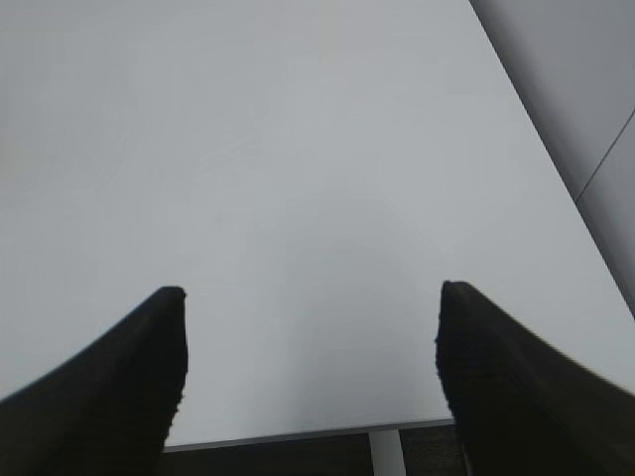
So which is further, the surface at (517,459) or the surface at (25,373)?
The surface at (25,373)

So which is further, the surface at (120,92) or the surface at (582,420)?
The surface at (120,92)

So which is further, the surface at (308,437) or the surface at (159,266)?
The surface at (159,266)

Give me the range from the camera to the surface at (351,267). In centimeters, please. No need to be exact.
39 centimetres

